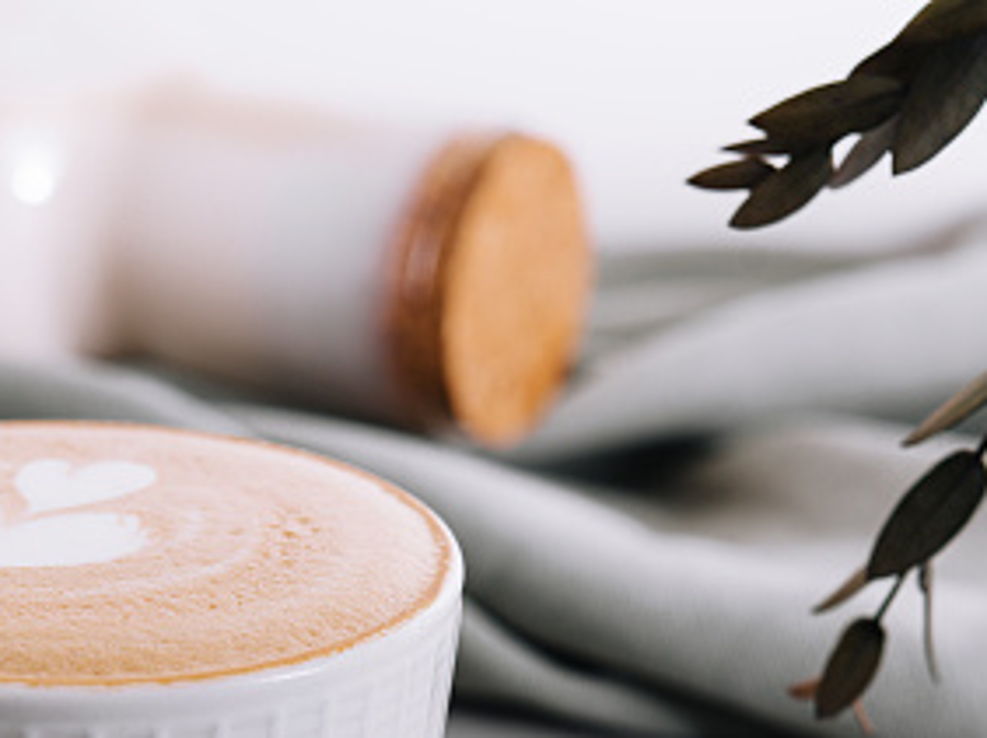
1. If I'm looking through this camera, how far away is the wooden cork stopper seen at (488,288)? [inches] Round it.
Around 31 inches
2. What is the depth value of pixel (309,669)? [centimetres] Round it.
Around 44 centimetres
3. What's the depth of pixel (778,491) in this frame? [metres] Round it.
Around 0.78 metres
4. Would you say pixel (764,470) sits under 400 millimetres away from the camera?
No
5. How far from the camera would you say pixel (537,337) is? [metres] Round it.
Around 0.83 metres
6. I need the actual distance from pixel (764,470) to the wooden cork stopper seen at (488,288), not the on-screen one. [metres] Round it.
Around 0.08 metres
